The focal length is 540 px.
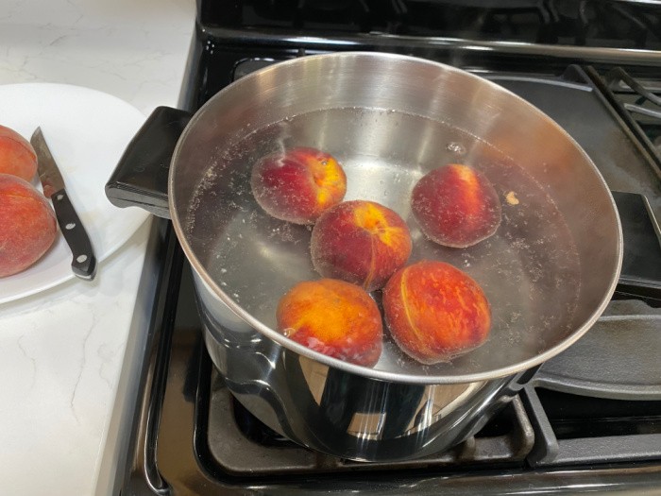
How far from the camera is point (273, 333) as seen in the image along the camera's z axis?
0.31m

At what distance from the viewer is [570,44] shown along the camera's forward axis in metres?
0.79

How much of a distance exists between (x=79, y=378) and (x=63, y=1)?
2.01 feet

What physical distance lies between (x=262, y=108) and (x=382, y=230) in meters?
0.20

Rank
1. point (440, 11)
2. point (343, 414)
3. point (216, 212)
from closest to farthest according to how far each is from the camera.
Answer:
point (343, 414) → point (216, 212) → point (440, 11)

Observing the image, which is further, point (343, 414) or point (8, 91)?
point (8, 91)

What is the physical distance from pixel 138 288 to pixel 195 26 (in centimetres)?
44

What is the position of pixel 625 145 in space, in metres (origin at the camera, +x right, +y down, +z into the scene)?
(0.37, -0.13, 0.67)

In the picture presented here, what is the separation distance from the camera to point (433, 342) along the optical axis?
399 millimetres

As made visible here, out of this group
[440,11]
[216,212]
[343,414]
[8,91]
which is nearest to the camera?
[343,414]

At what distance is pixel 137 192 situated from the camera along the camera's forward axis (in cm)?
42

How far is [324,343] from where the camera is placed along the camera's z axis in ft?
1.21

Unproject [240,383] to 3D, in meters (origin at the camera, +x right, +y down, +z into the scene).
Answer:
(-0.07, 0.10, 0.41)

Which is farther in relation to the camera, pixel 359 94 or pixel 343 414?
pixel 359 94

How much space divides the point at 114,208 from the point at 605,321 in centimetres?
48

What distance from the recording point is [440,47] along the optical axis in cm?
77

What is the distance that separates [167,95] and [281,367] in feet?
1.50

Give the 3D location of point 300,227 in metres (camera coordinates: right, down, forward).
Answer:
(-0.03, -0.02, 0.51)

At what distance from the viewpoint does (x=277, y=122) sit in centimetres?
58

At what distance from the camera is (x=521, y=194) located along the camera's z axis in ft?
1.83

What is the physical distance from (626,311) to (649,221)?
3.6 inches

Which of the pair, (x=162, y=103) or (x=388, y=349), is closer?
(x=388, y=349)

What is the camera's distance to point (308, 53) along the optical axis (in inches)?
29.9
